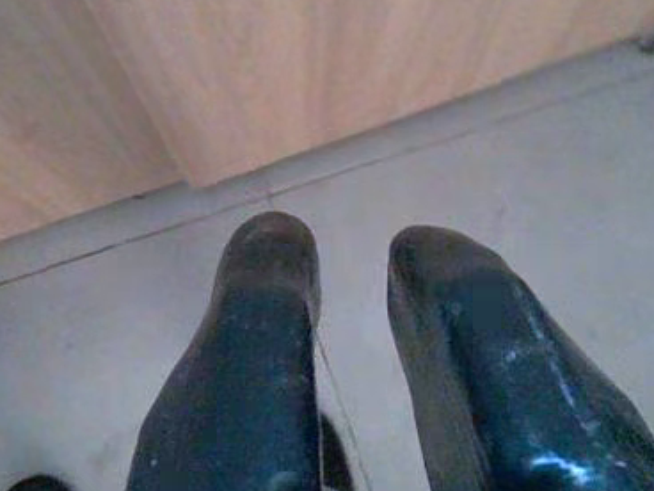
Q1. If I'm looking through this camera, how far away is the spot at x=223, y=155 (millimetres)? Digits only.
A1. 600

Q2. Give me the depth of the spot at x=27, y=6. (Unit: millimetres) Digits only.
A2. 336

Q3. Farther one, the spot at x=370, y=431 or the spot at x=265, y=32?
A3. spot at x=370, y=431

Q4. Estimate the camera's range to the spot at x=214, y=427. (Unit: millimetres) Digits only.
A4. 61

